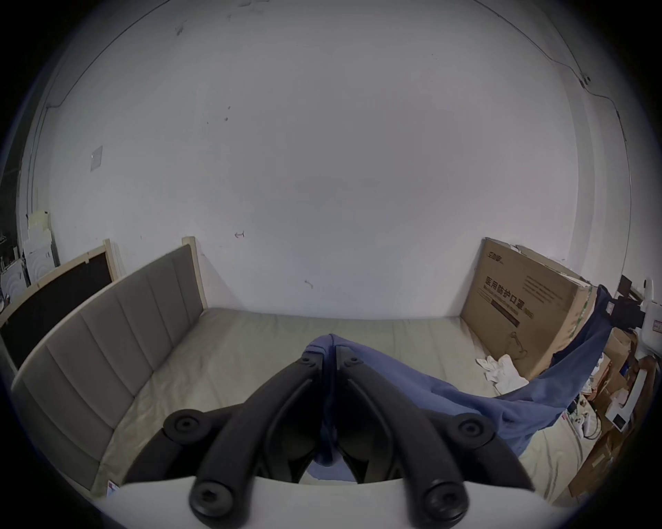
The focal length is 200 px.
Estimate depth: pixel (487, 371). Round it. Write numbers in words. fifty-nine centimetres
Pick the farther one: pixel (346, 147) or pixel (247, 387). pixel (346, 147)
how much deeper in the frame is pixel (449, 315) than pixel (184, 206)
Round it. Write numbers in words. twenty-six centimetres
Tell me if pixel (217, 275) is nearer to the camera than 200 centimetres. yes
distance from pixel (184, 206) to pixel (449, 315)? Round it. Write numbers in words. one hundred fifty-nine centimetres
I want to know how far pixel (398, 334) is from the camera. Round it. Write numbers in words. eighty-seven centimetres
